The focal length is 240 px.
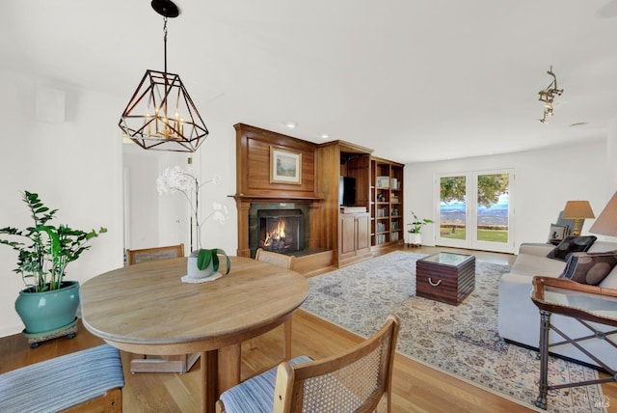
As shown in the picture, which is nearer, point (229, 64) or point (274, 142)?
point (229, 64)

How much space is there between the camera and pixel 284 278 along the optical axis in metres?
1.51

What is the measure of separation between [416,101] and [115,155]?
132 inches

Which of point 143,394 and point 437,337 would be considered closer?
point 143,394

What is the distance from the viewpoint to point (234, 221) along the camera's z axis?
11.7 feet

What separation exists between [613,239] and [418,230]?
12.1 feet

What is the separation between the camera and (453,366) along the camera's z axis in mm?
1795

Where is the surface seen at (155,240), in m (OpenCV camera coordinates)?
(-2.94, 0.66, 4.71)

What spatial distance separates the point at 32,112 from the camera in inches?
89.0

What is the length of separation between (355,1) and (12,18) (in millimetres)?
2116

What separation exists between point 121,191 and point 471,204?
7.04 m

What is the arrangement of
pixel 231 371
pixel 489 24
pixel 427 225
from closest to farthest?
1. pixel 231 371
2. pixel 489 24
3. pixel 427 225

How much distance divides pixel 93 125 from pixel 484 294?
4.97m

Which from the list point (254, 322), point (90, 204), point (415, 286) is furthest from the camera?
point (415, 286)

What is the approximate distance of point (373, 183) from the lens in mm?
5984

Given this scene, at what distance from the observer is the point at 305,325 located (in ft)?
8.02

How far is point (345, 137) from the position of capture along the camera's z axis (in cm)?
428

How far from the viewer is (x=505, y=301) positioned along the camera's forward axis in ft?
6.68

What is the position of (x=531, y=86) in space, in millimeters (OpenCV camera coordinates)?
(2123, -1142, 2328)

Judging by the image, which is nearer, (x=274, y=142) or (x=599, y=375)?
(x=599, y=375)

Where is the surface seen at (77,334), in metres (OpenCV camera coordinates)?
(-2.09, 1.16, 2.22)

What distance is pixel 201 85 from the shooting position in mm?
2361

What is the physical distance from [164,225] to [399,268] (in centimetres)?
440
